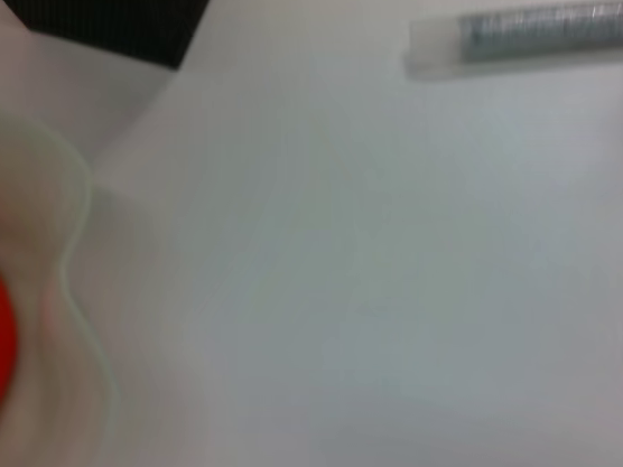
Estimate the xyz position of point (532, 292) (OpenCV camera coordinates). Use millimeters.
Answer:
(71, 19, 223)

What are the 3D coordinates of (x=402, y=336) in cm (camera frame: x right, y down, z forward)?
(3.0, 3.4, 22.4)

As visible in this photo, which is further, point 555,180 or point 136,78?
point 136,78

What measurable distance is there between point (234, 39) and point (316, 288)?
0.347 ft

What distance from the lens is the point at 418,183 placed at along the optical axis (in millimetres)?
239

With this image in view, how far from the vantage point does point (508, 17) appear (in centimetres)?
24.0

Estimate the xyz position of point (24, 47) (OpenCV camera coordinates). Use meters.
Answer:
(-0.117, -0.076, 0.279)

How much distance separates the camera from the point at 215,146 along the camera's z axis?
0.254 metres

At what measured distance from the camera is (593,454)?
20.6cm

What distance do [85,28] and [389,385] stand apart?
17.3 cm

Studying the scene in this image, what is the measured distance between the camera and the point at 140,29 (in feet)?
0.808

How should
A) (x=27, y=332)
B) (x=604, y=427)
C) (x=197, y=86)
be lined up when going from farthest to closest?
(x=197, y=86)
(x=27, y=332)
(x=604, y=427)

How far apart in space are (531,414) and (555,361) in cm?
1.8

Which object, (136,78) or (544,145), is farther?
(136,78)

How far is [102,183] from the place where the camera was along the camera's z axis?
0.839 ft

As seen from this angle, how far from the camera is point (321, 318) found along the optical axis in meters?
0.229

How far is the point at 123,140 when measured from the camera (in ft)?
0.854

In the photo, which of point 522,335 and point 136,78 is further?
point 136,78

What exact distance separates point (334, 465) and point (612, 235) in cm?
11.6

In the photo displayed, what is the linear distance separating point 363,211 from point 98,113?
11.1 centimetres

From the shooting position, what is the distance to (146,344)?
23.4cm

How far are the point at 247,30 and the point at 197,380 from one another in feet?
0.443

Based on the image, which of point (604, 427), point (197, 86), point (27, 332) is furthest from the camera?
point (197, 86)
